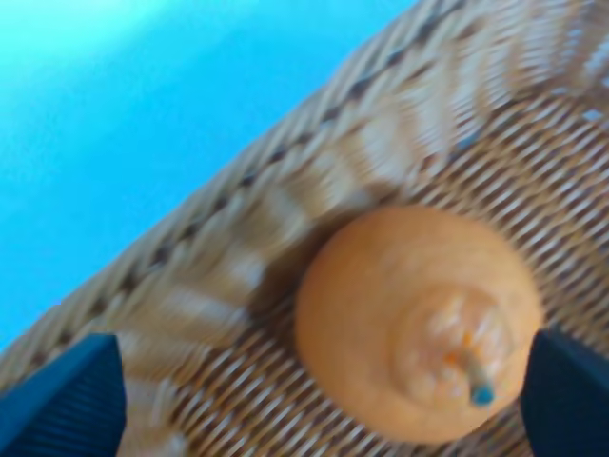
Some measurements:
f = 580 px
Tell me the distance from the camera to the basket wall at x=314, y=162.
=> 17.1 centimeters
